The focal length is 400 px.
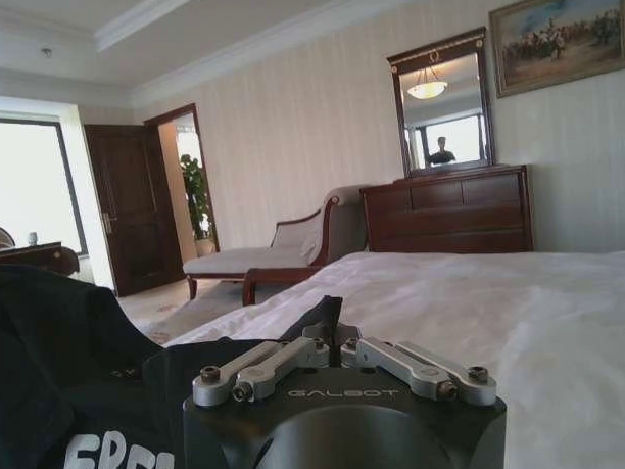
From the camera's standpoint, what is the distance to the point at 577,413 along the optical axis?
0.43 metres

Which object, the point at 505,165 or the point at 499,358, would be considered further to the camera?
the point at 505,165

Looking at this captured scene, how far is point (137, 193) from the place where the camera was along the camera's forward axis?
485.1 centimetres

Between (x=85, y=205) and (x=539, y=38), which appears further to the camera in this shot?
(x=85, y=205)

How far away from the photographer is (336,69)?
359.1cm

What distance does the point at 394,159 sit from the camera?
3.44m

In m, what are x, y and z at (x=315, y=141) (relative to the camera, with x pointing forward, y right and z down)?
(3.828, 0.025, -0.884)

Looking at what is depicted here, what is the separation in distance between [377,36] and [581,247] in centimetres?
228.3

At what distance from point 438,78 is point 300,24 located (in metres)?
1.40

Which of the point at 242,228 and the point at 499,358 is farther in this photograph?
the point at 242,228

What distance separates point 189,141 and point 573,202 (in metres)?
4.34

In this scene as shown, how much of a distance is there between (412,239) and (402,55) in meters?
1.47

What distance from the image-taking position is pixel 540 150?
2869 millimetres

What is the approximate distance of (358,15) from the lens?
3395 millimetres

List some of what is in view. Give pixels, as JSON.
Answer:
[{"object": "T-shirt", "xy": [69, 381]}]

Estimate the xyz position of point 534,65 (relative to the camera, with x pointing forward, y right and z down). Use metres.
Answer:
(2.797, 1.552, -1.178)

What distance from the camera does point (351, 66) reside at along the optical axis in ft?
11.51

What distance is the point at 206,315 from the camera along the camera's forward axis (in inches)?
132.74
